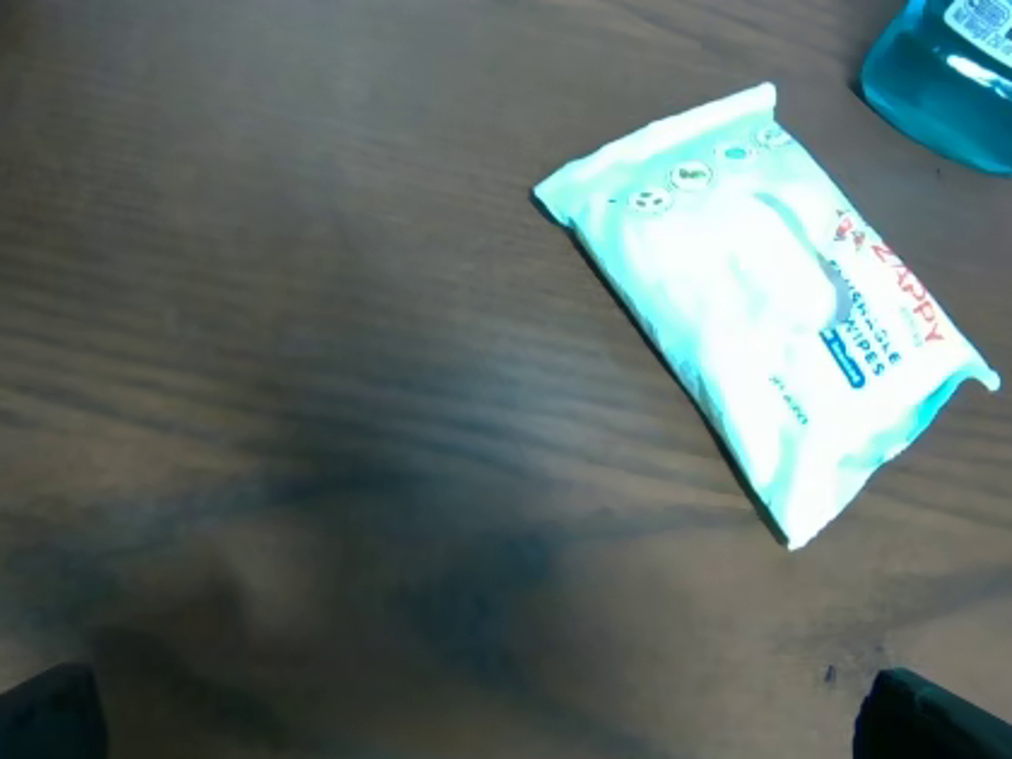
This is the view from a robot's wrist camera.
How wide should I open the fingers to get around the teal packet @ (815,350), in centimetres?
6.4
